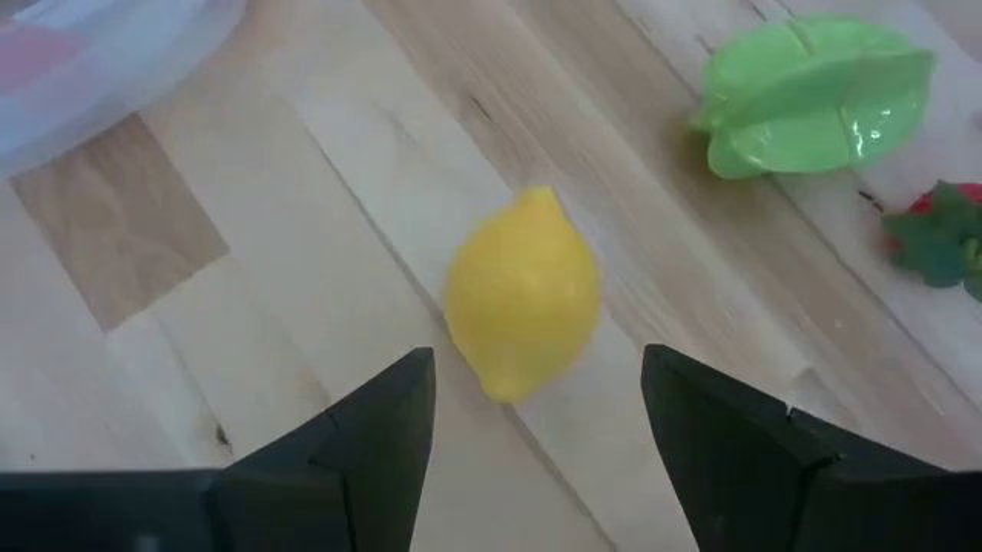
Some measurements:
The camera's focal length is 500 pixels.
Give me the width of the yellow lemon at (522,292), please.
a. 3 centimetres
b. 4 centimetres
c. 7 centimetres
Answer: b
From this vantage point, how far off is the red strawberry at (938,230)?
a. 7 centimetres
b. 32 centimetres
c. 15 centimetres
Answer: c
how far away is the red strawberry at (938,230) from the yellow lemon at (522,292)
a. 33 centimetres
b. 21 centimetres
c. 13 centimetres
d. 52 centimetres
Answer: c
